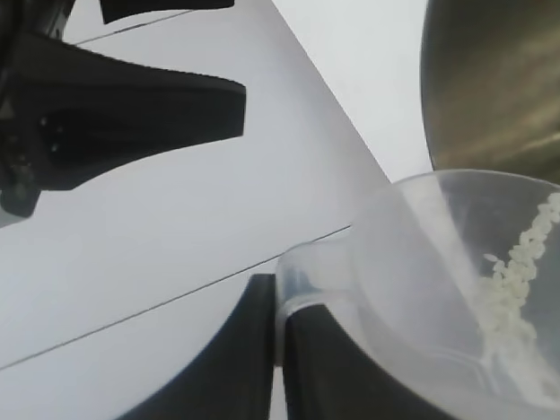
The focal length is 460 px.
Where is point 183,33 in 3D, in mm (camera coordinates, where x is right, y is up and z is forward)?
(-137, 251, 656)

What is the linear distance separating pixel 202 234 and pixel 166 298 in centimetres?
8.0

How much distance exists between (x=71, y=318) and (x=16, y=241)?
0.117 m

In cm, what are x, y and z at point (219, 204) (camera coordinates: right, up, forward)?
(-7.1, 0.7, 54.8)

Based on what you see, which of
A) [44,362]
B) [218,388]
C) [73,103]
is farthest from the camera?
[44,362]

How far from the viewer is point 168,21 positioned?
664 millimetres

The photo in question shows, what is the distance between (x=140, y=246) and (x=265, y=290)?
1.493ft

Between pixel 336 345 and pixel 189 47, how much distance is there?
2.075 ft

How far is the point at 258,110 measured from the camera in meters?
0.600

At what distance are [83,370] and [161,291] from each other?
0.117 meters

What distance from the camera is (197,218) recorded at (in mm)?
542

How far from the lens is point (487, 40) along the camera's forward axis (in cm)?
17.7

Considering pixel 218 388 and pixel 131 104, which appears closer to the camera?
pixel 218 388

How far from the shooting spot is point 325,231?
53.1 centimetres

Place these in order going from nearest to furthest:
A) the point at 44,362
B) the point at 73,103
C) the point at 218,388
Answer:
the point at 218,388, the point at 73,103, the point at 44,362

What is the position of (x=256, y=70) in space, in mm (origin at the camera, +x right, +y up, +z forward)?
(-32, 190, 628)

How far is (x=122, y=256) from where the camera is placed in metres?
0.530

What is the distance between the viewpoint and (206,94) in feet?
0.448

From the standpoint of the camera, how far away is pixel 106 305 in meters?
0.511

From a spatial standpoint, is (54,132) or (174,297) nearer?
(54,132)

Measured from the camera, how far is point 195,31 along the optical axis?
65.6cm

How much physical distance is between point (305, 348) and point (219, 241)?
453 mm

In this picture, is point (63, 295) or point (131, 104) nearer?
point (131, 104)
